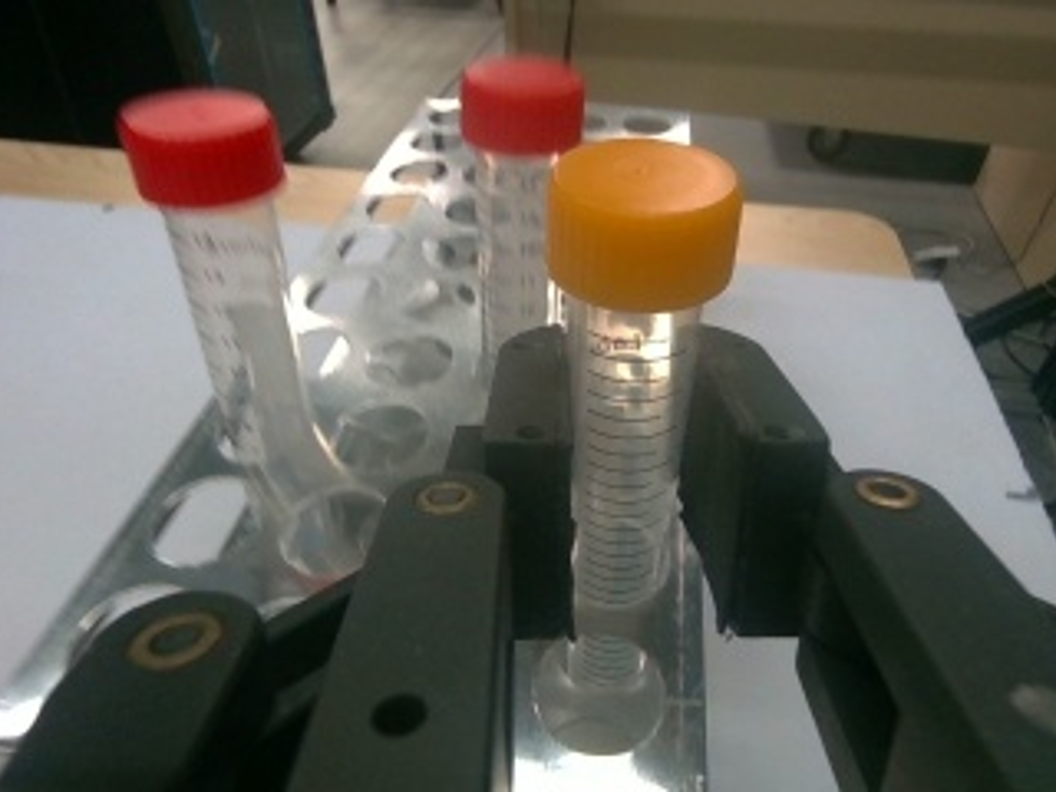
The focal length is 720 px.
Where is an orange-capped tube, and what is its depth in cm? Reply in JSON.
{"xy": [645, 193], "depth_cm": 6.5}
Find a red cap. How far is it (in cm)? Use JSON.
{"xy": [196, 133], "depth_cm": 10.0}
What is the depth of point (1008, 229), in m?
1.693
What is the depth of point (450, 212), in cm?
21.1
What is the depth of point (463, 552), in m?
0.065
